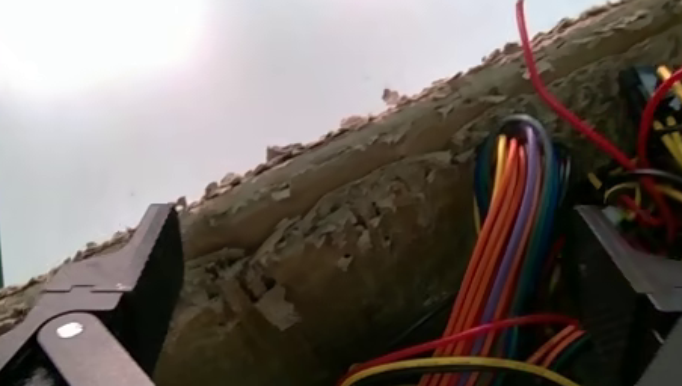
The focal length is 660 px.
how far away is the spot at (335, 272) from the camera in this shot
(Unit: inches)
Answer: approximately 7.4 in
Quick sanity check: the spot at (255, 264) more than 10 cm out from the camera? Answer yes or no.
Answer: yes
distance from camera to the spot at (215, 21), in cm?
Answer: approximately 63.4 cm
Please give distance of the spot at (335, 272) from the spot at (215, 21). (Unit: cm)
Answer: approximately 49.9 cm
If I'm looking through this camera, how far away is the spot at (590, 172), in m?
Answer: approximately 0.180 m
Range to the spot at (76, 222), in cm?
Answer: approximately 54.1 cm
